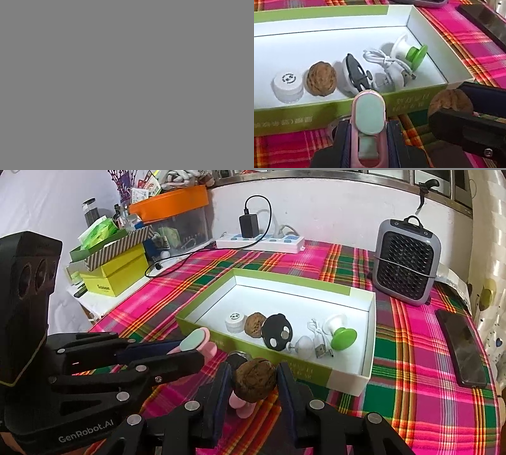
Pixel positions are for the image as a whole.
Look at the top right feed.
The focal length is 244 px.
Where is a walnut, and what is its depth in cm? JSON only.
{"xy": [321, 78], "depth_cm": 20.7}
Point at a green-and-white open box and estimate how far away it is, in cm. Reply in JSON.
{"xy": [272, 127], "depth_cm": 17.5}
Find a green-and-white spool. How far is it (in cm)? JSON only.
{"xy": [413, 51], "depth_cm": 25.7}
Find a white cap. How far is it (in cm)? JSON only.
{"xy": [287, 86], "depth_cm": 20.0}
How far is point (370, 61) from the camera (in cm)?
27.1
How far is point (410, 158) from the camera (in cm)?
8.5
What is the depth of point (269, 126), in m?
0.173
